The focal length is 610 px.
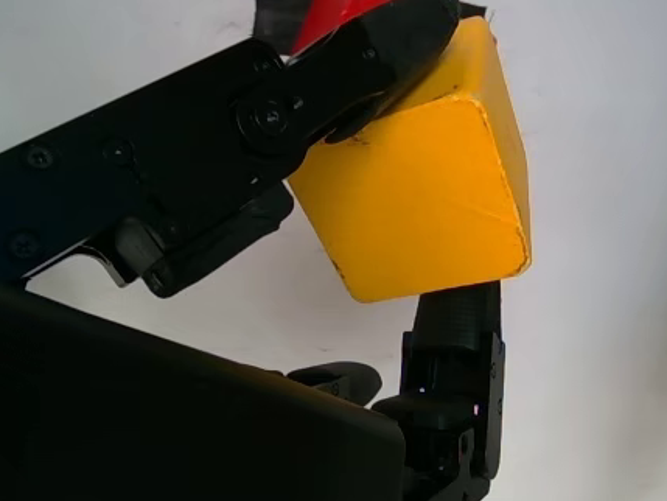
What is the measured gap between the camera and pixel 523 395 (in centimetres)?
34.8

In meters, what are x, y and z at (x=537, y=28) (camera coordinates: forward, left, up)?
(0.240, -0.080, 0.087)

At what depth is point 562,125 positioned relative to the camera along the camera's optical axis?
0.264 meters

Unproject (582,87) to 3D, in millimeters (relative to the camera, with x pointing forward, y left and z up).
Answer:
(256, -105, 68)

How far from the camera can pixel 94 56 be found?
218mm

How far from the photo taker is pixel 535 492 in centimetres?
40.0

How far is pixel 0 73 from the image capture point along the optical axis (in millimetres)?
216

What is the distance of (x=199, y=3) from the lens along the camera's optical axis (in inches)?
8.44

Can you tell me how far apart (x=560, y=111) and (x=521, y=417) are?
18.7 centimetres

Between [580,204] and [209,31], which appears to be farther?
[580,204]

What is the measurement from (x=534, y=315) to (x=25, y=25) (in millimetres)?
259

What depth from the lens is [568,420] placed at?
365mm

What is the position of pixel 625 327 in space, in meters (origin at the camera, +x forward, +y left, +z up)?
(0.334, -0.163, -0.043)

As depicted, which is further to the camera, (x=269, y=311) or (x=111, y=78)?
(x=269, y=311)

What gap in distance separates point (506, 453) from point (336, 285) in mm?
175

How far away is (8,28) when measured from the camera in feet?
0.685

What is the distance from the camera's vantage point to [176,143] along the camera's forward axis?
0.083 metres

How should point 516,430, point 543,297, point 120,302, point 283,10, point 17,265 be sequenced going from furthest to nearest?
1. point 516,430
2. point 543,297
3. point 120,302
4. point 283,10
5. point 17,265

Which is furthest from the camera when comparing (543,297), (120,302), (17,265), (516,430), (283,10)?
(516,430)

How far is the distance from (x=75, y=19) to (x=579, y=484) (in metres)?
0.396

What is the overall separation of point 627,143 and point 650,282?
88 millimetres

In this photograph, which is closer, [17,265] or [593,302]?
[17,265]
